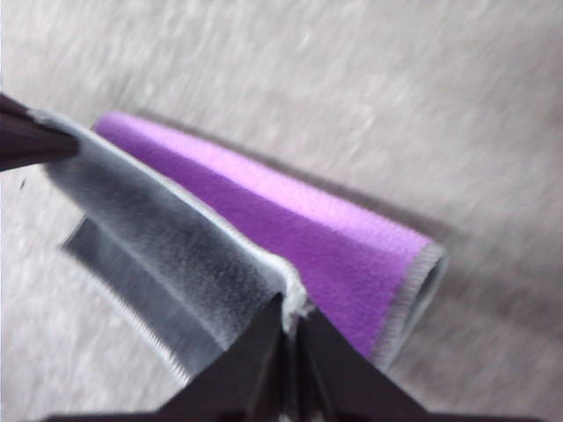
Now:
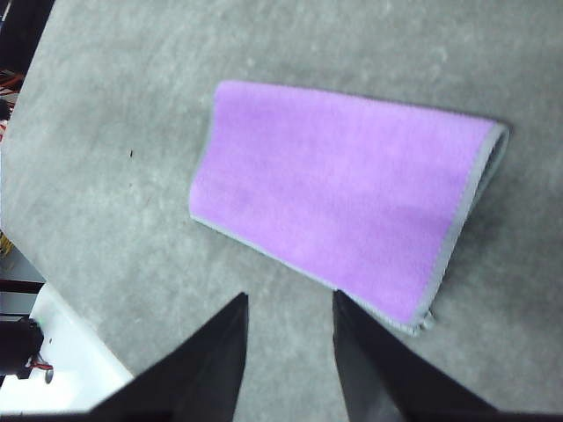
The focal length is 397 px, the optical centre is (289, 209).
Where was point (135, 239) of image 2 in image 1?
[12, 296]
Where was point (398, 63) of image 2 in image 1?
[310, 121]
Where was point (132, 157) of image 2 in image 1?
[22, 189]
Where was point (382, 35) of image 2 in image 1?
[295, 77]
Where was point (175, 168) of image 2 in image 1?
[60, 213]
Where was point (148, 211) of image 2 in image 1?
[29, 262]
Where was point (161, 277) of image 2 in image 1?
[30, 355]
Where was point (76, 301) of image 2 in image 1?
out of view
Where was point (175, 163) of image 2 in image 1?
[61, 206]
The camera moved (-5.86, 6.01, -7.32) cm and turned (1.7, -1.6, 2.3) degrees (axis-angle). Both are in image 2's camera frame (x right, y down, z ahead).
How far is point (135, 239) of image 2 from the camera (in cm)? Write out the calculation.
Same point in image 1: (12, 296)
Lens distortion: small
With the camera's turn undone = (12, 296) rotated by (-1.7, 1.6, -2.3) degrees = (30, 317)
Parallax in x = 30 − 135 = -105 px
Pixels from centre = 30 − 289 = -259 px
Depth = (focal length × move right − pixels from centre × move ahead) / parallax = (397 × (-5.86) − (-259) × (-7.32)) / (-105) = (-2326.42 − 1895.88) / (-105) = -4222.3 / (-105) = 40.2 cm
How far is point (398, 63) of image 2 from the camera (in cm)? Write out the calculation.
Same point in image 1: (310, 121)
Lens distortion: small
With the camera's turn undone = (310, 121) rotated by (-1.7, 1.6, -2.3) degrees = (318, 132)
Parallax in x = 318 − 398 = -80 px
Pixels from centre = 318 − 289 = 29 px
Depth = (focal length × move right − pixels from centre × move ahead) / parallax = (397 × (-5.86) − 29 × (-7.32)) / (-80) = (-2326.42 − (-212.28)) / (-80) = -2114.14 / (-80) = 26.4 cm
